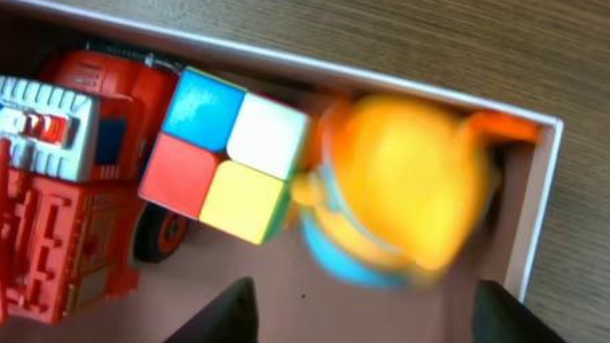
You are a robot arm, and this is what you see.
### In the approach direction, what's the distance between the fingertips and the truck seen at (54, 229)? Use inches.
1.5 inches

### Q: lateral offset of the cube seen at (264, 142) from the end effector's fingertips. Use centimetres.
left by 3.7 centimetres

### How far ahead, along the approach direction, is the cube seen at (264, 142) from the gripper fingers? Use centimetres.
6.5 centimetres

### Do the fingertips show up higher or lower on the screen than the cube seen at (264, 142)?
lower

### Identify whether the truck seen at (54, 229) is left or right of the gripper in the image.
left

